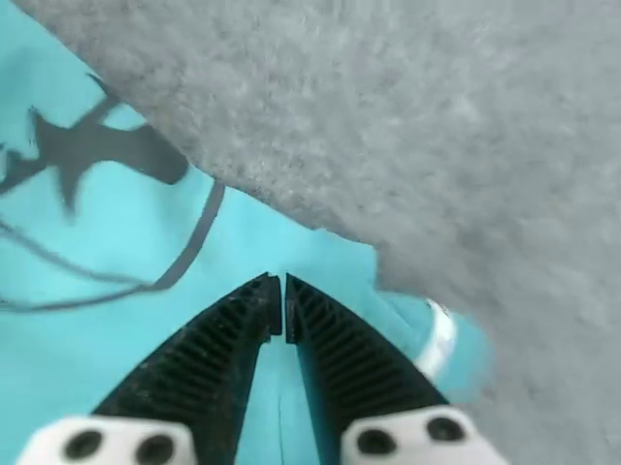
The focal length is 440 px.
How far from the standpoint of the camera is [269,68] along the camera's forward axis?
169 mm

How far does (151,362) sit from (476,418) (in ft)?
0.537

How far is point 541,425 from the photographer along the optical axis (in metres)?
0.208

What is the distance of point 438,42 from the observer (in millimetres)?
166

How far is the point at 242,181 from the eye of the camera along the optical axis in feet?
0.560

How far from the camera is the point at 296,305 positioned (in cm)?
11.9

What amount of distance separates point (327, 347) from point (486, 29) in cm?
13.7

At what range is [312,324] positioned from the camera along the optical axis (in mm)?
111

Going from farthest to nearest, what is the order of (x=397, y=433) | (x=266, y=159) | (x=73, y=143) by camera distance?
(x=266, y=159), (x=73, y=143), (x=397, y=433)

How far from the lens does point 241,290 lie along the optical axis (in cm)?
12.3

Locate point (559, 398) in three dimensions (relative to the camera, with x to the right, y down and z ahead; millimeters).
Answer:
(120, 82, 208)

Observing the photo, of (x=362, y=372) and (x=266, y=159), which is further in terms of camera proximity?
(x=266, y=159)

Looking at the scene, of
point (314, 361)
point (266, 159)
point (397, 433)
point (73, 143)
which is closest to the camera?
point (397, 433)

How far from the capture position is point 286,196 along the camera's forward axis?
0.574ft

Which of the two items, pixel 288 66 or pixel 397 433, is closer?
pixel 397 433

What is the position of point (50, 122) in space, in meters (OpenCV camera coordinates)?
(-0.079, -0.032, 0.137)

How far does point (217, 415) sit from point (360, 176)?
0.389ft

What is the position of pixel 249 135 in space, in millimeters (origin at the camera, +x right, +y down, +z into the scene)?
(-21, -35, 170)

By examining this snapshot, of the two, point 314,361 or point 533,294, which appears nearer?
point 314,361

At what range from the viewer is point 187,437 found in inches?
2.88

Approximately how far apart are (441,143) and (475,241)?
0.151ft

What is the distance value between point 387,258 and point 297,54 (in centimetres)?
9.0

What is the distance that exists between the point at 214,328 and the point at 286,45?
0.375 ft
